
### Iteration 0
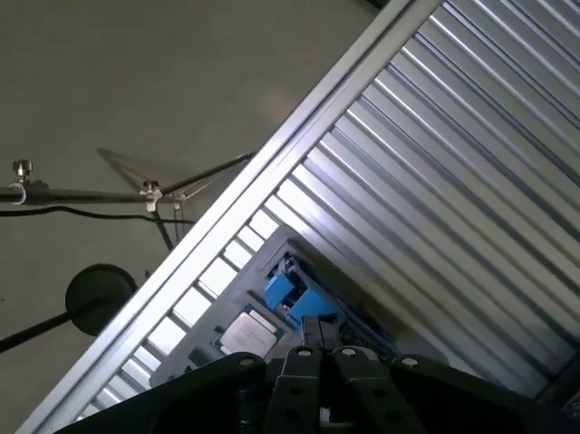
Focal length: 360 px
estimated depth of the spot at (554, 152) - 0.4 m
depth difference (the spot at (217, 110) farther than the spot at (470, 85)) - 0.9 m

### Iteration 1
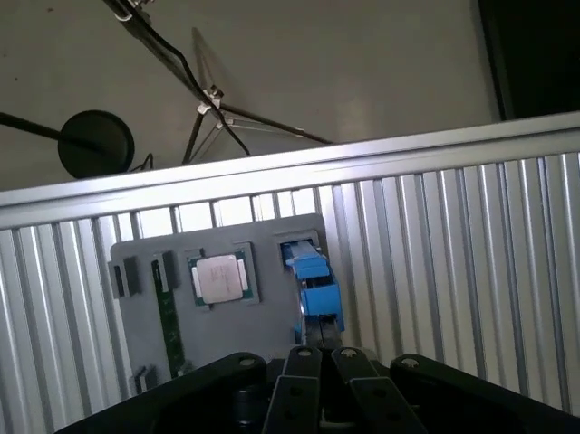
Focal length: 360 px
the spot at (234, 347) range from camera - 0.3 m
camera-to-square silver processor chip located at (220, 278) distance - 0.3 m
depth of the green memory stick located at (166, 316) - 0.3 m
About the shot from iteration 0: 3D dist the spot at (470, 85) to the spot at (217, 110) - 1.0 m

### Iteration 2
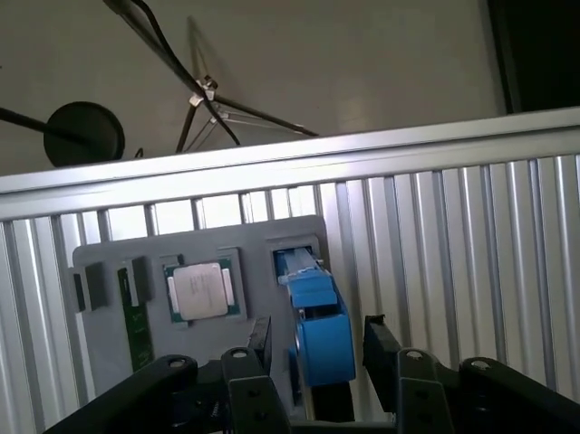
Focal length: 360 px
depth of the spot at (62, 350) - 0.3 m
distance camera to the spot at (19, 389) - 0.3 m
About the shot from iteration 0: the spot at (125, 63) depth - 1.3 m
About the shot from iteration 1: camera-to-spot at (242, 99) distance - 1.2 m
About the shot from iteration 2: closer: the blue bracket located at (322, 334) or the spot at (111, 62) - The blue bracket located at (322, 334)
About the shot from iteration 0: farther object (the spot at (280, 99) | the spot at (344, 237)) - The spot at (280, 99)
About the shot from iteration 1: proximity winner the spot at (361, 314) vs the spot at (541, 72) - The spot at (361, 314)
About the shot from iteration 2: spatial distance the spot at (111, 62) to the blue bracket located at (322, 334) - 1.3 m
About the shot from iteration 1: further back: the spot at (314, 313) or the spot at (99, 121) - The spot at (99, 121)
